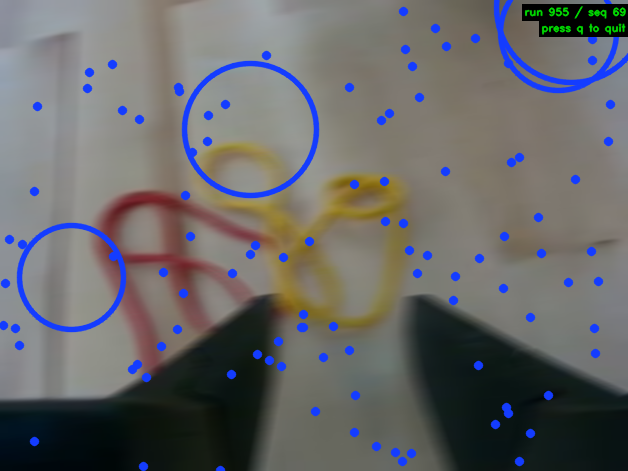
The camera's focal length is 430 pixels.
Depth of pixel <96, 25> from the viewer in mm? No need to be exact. about 179 millimeters
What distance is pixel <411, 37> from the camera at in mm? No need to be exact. about 160 millimeters
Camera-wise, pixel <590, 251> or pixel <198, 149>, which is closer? pixel <590, 251>
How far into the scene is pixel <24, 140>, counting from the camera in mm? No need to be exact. about 156 millimeters
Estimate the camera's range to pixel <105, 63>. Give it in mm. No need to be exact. about 169 millimeters
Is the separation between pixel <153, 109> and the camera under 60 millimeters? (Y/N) N
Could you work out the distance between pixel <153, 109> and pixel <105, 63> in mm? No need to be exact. about 36 millimeters
